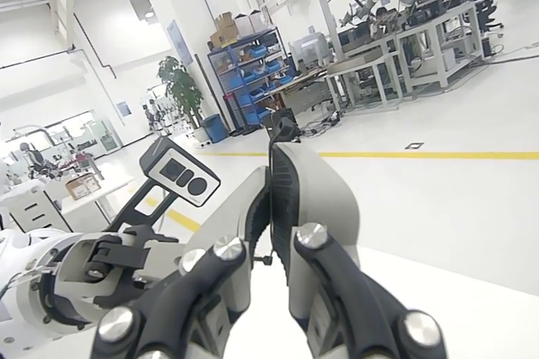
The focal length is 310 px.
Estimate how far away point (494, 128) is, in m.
2.332
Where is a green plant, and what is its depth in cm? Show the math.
Location: (175, 75)
Edge pixels: (161, 60), (202, 119)
Size in the image = √((202 - 161)² + (119 - 60)²) = 72 px
Real size ≈ 129.0 cm
Distance from the camera = focal length × real size / size in the image = 310 × 129.0 / 72 = 555.4 cm
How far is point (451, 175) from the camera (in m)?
1.986
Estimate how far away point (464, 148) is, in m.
2.227
